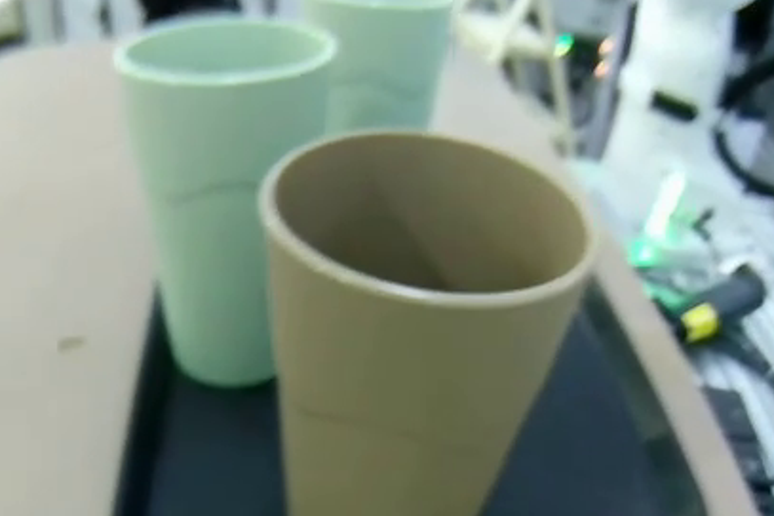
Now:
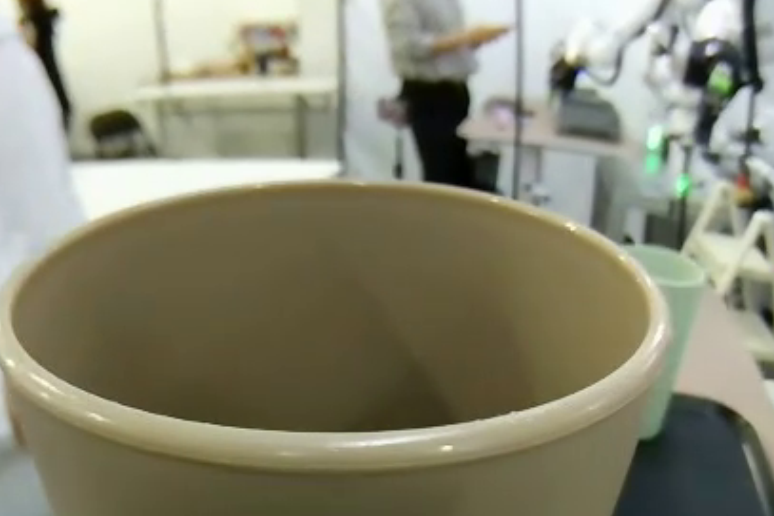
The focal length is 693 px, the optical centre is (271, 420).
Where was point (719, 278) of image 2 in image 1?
[486, 56]
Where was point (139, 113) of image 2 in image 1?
out of view
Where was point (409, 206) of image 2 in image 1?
moved
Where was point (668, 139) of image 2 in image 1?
out of view
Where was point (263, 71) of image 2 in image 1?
out of view
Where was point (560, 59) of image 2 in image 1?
out of view
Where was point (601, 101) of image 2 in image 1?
out of view
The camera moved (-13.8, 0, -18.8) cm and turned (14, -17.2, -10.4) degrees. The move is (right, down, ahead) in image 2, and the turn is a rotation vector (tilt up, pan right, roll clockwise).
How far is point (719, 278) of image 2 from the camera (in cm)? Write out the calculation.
In image 1: (486, 56)
Lens distortion: too large to triangulate
Depth ~ 170.3 cm
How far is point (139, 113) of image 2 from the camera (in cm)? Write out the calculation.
In image 1: out of view, so can't triangulate
Depth ~ 377.9 cm
